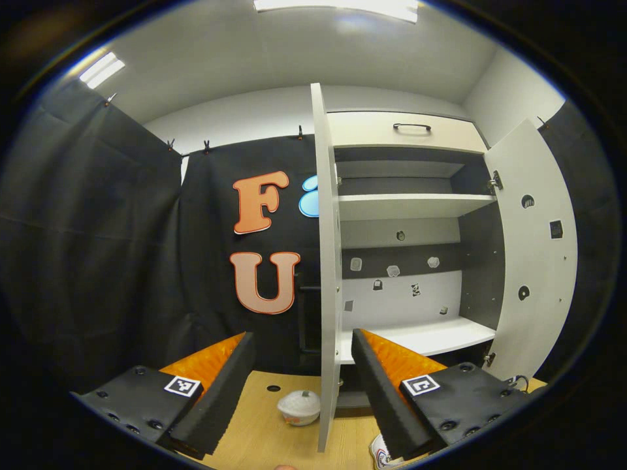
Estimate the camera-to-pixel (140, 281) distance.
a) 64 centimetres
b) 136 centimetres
a
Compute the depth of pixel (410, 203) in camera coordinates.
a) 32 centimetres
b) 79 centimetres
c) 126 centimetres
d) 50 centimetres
d
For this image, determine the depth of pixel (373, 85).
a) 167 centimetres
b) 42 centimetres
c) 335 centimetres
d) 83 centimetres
a
